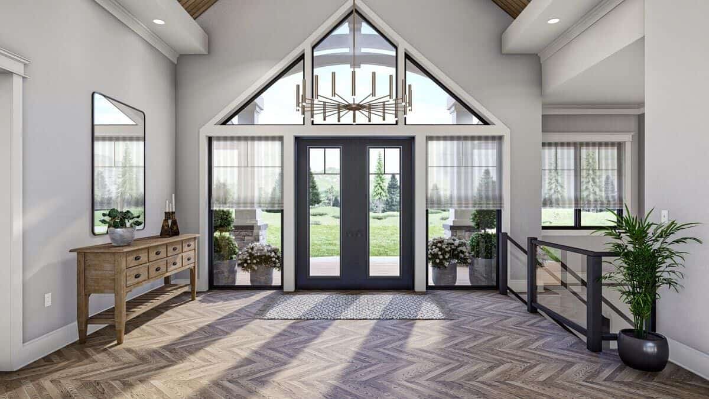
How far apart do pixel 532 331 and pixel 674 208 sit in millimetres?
1716

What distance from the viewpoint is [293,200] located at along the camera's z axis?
20.2 feet

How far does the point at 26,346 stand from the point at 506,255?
5375 millimetres

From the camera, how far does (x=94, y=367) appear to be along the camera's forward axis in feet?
11.4

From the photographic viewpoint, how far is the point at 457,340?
4.15 metres

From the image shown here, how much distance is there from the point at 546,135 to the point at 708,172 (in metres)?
3.91

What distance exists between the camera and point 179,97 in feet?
20.3

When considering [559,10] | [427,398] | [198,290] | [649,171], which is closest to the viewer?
[427,398]

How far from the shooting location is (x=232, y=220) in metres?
6.30

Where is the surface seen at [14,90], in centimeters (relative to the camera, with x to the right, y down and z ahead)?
(-260, -84, 334)

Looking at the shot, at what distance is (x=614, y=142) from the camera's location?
7.14m

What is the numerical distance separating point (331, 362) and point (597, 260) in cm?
245

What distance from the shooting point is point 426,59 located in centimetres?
616

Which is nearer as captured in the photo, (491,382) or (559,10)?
(491,382)

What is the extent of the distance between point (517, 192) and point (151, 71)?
5.16 m

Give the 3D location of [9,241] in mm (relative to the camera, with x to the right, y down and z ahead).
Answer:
(-2649, 322, 3348)

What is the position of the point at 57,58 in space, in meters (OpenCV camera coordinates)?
(-2.61, -1.24, 3.84)

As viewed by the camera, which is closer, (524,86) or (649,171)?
(649,171)

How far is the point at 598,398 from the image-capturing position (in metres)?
2.93

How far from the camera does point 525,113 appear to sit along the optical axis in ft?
20.3

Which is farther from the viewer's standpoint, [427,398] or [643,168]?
[643,168]

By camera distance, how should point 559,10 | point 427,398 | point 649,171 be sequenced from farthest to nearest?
1. point 559,10
2. point 649,171
3. point 427,398

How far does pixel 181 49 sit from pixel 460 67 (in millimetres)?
3890
